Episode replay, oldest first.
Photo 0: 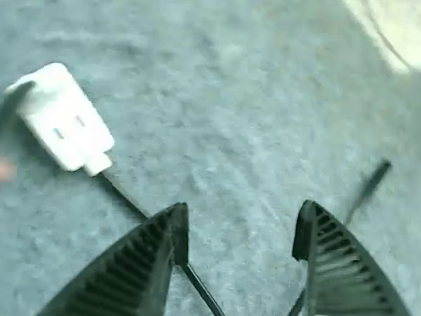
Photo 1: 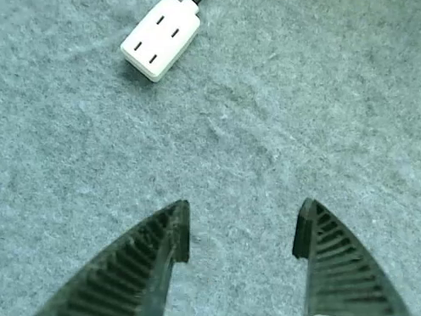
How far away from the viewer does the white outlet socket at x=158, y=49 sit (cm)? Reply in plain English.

The white outlet socket at x=158, y=49 sits about 23.6cm away.

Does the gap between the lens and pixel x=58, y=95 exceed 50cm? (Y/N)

N

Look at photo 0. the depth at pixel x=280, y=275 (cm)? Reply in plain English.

Roughly 22.5cm from the viewpoint.

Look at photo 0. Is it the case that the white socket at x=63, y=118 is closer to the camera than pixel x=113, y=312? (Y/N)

N

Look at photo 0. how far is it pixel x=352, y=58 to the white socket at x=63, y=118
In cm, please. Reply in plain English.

17.6cm or so.

